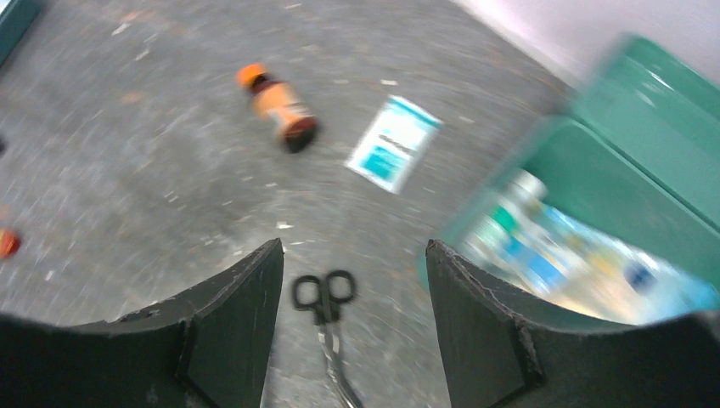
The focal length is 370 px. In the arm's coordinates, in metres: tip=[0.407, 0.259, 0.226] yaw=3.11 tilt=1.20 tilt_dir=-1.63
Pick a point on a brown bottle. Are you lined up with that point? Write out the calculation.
Brown bottle: pixel (276, 102)
Where the gripper would land if lowered vertically: (341, 290)
Error right in the picture: about -0.068 m
Error up in the picture: about 0.176 m
Picture right, in the arm's axes = (cos(yaw), sin(yaw)) = (cos(3.11), sin(3.11)) = (-1.000, 0.032)
Picture up, in the arm's axes = (-sin(yaw), cos(yaw)) = (-0.032, -1.000)
Move = error right * picture right + error up * picture up = -0.068 * (-1.000, 0.032) + 0.176 * (-0.032, -1.000) = (0.062, -0.178) m
Goal = tip + move = (0.407, 0.259) + (0.062, -0.178) = (0.469, 0.081) m
Distance to move = sqrt(0.062^2 + (-0.178)^2) = 0.188 m
Lined up (within 0.02 m)? 0.188 >= 0.02, so no
